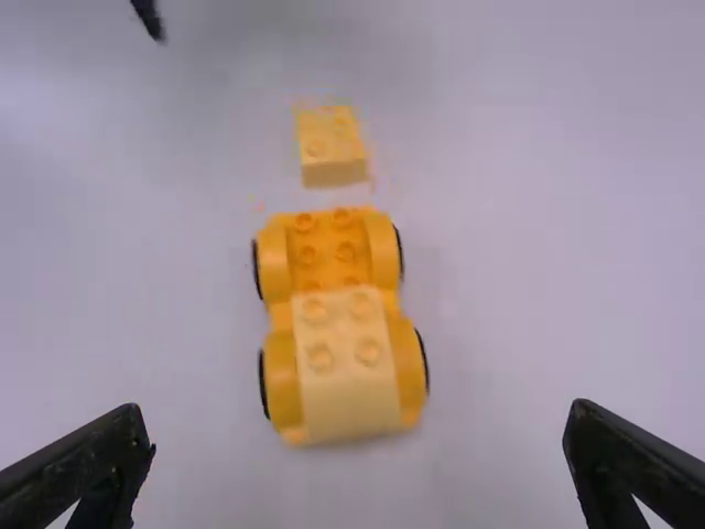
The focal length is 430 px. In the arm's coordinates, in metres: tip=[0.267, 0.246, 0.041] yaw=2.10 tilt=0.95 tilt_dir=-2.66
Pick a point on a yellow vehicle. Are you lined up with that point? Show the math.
Yellow vehicle: pixel (344, 369)
Going straight down, the gripper lands at: (345, 460)
Offset right in the picture ≈ -0.001 m
Offset up in the picture ≈ 0.025 m
Picture right, in the arm's axes = (cos(yaw), sin(yaw)) = (cos(2.10), sin(2.10)) = (-0.505, 0.863)
Picture up, in the arm's axes = (-sin(yaw), cos(yaw)) = (-0.863, -0.505)
Move = offset right × picture right + offset up × picture up = -0.001 × (-0.505, 0.863) + 0.025 × (-0.863, -0.505) = (-0.021, -0.013) m
Goal = tip + move = (0.267, 0.246) + (-0.021, -0.013) = (0.246, 0.233) m
Distance to move = √((-0.021)² + (-0.013)²) = 0.025 m
Lined up (within 0.02 m)? 0.025 ≥ 0.02, so no
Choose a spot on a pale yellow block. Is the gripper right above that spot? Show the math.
Pale yellow block: pixel (342, 333)
Going straight down, the gripper lands at: (345, 460)
Offset right in the picture ≈ -0.002 m
Offset up in the picture ≈ 0.037 m
Picture right, in the arm's axes = (cos(yaw), sin(yaw)) = (cos(2.10), sin(2.10)) = (-0.505, 0.863)
Picture up, in the arm's axes = (-sin(yaw), cos(yaw)) = (-0.863, -0.505)
Move = offset right × picture right + offset up × picture up = -0.002 × (-0.505, 0.863) + 0.037 × (-0.863, -0.505) = (-0.031, -0.020) m
Goal = tip + move = (0.267, 0.246) + (-0.031, -0.020) = (0.236, 0.226) m
Distance to move = √((-0.031)² + (-0.020)²) = 0.037 m
Lined up (within 0.02 m)? 0.037 ≥ 0.02, so no
